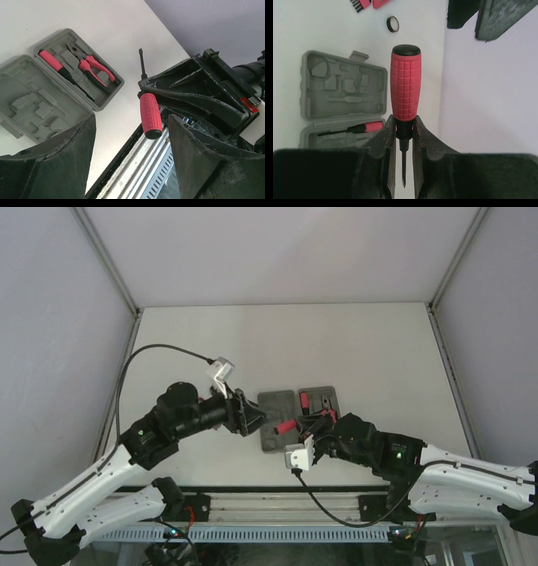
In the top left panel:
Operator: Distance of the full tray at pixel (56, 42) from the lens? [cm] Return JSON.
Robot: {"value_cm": 42.3}
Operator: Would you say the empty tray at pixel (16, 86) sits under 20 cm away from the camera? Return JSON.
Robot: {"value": false}
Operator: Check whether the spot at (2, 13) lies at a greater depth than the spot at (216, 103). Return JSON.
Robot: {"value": true}
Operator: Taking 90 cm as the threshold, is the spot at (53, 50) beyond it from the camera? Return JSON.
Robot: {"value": false}
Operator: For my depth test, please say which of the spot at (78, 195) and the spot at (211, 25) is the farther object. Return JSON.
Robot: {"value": "spot at (211, 25)"}
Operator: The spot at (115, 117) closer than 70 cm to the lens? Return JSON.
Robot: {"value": true}
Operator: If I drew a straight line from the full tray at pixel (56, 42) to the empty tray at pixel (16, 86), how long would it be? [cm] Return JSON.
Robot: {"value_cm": 14.1}
